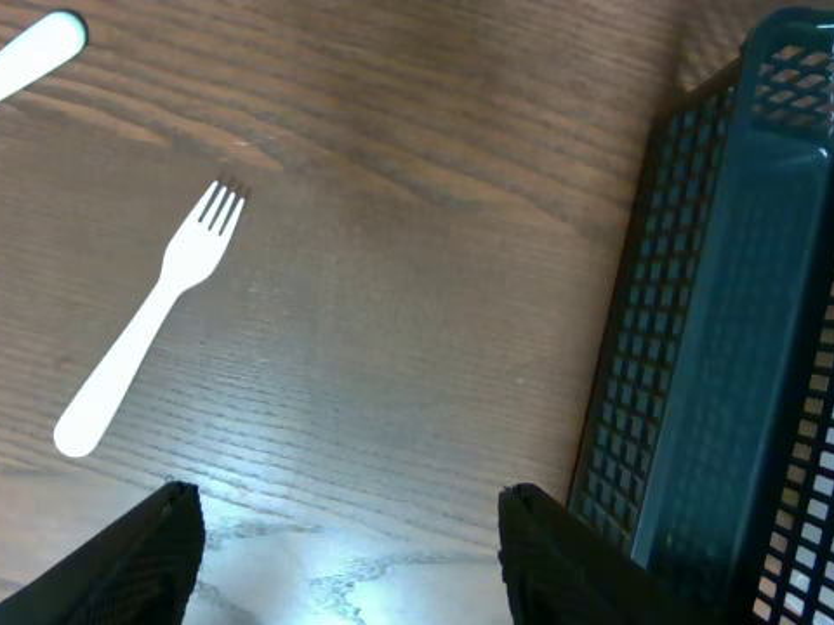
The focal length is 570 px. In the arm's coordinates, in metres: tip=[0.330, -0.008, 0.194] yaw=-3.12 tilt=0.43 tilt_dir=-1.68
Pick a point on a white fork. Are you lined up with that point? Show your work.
White fork: pixel (197, 245)
Going straight down, the gripper lands at: (317, 365)
Offset right in the picture ≈ -0.062 m
Offset up in the picture ≈ 0.062 m
Picture right, in the arm's axes = (cos(yaw), sin(yaw)) = (cos(-3.12), sin(-3.12)) = (-1.000, -0.022)
Picture up, in the arm's axes = (-sin(yaw), cos(yaw)) = (0.022, -1.000)
Move = offset right * picture right + offset up * picture up = -0.062 * (-1.000, -0.022) + 0.062 * (0.022, -1.000) = (0.063, -0.061) m
Goal = tip + move = (0.330, -0.008) + (0.063, -0.061) = (0.393, -0.069) m
Length of the move = sqrt(0.063^2 + (-0.061)^2) = 0.088 m
Lined up (within 0.02 m)? 0.088 >= 0.02, so no
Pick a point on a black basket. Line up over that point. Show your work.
Black basket: pixel (734, 486)
Going straight down, the gripper lands at: (317, 365)
Offset right in the picture ≈ 0.231 m
Offset up in the picture ≈ -0.067 m
Picture right, in the arm's axes = (cos(yaw), sin(yaw)) = (cos(-3.12), sin(-3.12)) = (-1.000, -0.022)
Picture up, in the arm's axes = (-sin(yaw), cos(yaw)) = (0.022, -1.000)
Move = offset right * picture right + offset up * picture up = 0.231 * (-1.000, -0.022) + (-0.067) * (0.022, -1.000) = (-0.232, 0.062) m
Goal = tip + move = (0.330, -0.008) + (-0.232, 0.062) = (0.098, 0.054) m
Length of the move = sqrt((-0.232)^2 + 0.062^2) = 0.240 m
Lined up already (within 0.02 m)? 0.240 >= 0.02, so no
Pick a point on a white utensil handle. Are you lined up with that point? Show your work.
White utensil handle: pixel (89, 414)
Going straight down, the gripper lands at: (317, 365)
Offset right in the picture ≈ -0.119 m
Offset up in the picture ≈ -0.025 m
Picture right, in the arm's axes = (cos(yaw), sin(yaw)) = (cos(-3.12), sin(-3.12)) = (-1.000, -0.022)
Picture up, in the arm's axes = (-sin(yaw), cos(yaw)) = (0.022, -1.000)
Move = offset right * picture right + offset up * picture up = -0.119 * (-1.000, -0.022) + (-0.025) * (0.022, -1.000) = (0.118, 0.028) m
Goal = tip + move = (0.330, -0.008) + (0.118, 0.028) = (0.448, 0.020) m
Length of the move = sqrt(0.118^2 + 0.028^2) = 0.121 m
Lined up (within 0.02 m)? 0.121 >= 0.02, so no
